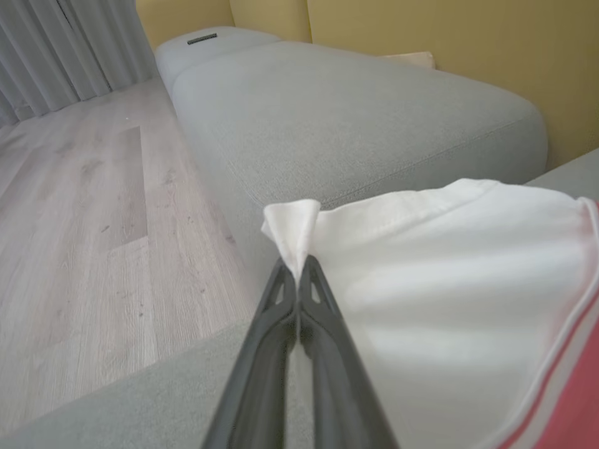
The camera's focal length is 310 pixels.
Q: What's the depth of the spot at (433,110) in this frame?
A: 51.2 centimeters
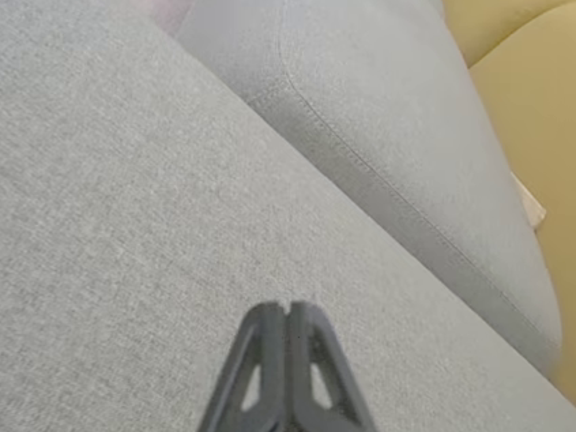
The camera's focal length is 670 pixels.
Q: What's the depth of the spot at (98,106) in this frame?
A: 29.1 centimeters
